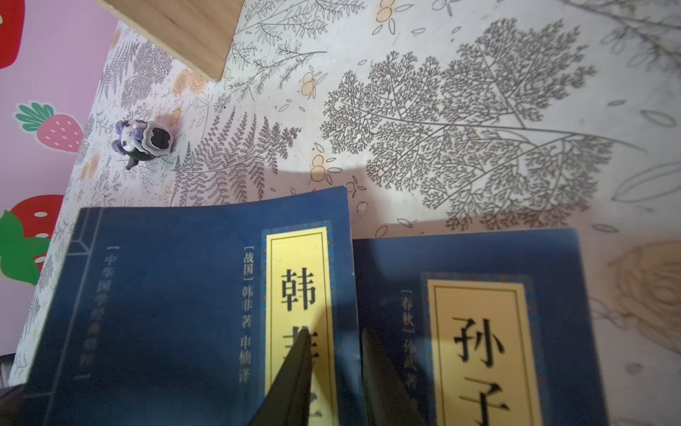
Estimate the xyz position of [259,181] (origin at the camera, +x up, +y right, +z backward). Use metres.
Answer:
(0.018, -0.055, -0.170)

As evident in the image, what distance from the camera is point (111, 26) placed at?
1.621 feet

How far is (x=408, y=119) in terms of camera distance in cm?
12.2

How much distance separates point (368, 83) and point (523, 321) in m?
0.126

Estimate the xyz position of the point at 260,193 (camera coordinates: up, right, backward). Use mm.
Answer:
(10, -53, -167)

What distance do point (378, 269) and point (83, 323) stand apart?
4.88 inches

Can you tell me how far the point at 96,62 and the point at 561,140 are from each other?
737mm

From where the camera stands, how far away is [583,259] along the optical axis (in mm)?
81

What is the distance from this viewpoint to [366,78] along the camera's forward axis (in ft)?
0.458

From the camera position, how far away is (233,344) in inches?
3.94

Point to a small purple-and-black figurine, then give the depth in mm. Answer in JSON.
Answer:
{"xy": [145, 142], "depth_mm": 225}

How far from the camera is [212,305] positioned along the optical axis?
0.105 m

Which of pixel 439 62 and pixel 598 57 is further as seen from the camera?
pixel 439 62

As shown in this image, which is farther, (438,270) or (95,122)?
(95,122)

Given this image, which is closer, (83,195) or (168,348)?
(168,348)

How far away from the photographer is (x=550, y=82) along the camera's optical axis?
0.095 meters

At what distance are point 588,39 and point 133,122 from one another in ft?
1.085

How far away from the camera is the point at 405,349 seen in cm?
9.0
